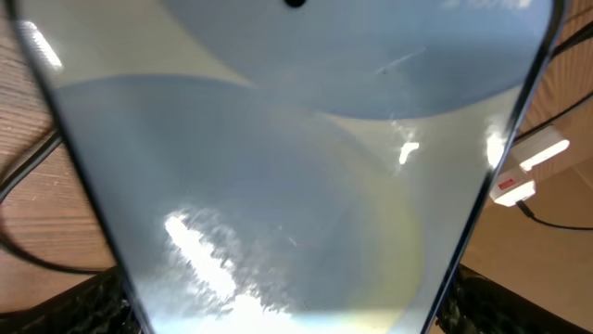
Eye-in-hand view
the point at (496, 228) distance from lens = 73 centimeters
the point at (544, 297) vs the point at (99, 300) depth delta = 58 centimeters
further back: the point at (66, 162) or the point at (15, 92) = the point at (66, 162)
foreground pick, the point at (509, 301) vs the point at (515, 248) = the point at (509, 301)
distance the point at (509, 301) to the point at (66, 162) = 19 centimeters
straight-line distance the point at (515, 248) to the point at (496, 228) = 6 centimeters
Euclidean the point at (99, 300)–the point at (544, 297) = 86 centimeters
